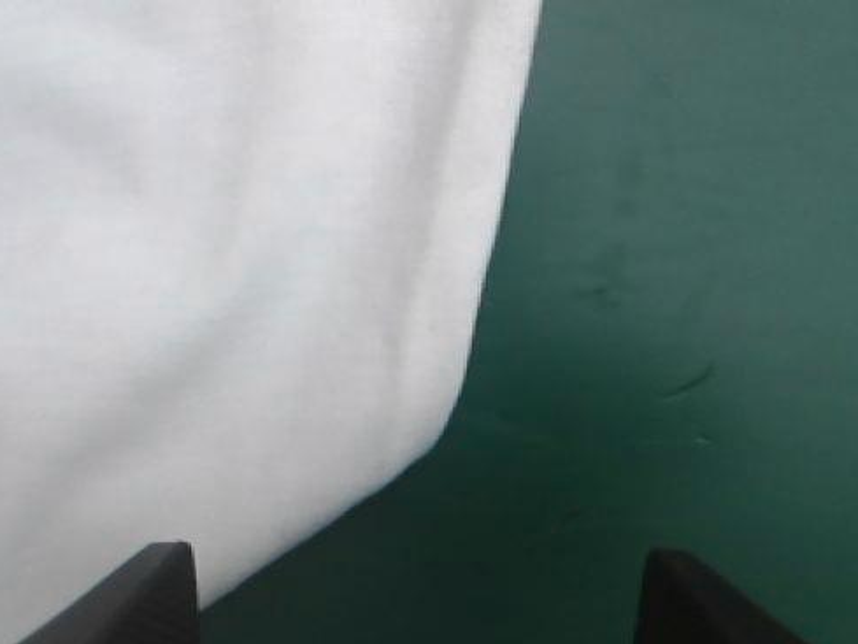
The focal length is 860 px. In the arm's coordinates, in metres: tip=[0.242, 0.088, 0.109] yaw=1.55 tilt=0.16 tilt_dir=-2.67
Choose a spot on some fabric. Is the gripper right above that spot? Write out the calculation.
Fabric: pixel (171, 241)
Where the gripper would land: (430, 522)
Offset right in the image ≈ -0.044 m
Offset up in the image ≈ 0.049 m
Image right, in the arm's axes = (cos(yaw), sin(yaw)) = (cos(1.55), sin(1.55)) = (0.021, 1.000)
Image up, in the arm's axes = (-sin(yaw), cos(yaw)) = (-1.000, 0.021)
Move = offset right × image right + offset up × image up = -0.044 × (0.021, 1.000) + 0.049 × (-1.000, 0.021) = (-0.050, -0.043) m
Target = tip + move = (0.242, 0.088) + (-0.050, -0.043) = (0.192, 0.045) m
Distance to move = √((-0.050)² + (-0.043)²) = 0.066 m
Lined up (within 0.02 m)? 0.066 ≥ 0.02, so no
